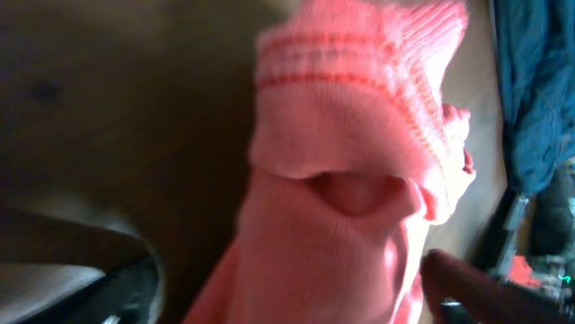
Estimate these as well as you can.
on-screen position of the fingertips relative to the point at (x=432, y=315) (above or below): above
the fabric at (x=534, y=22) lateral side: right
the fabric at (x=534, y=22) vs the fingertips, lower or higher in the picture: higher
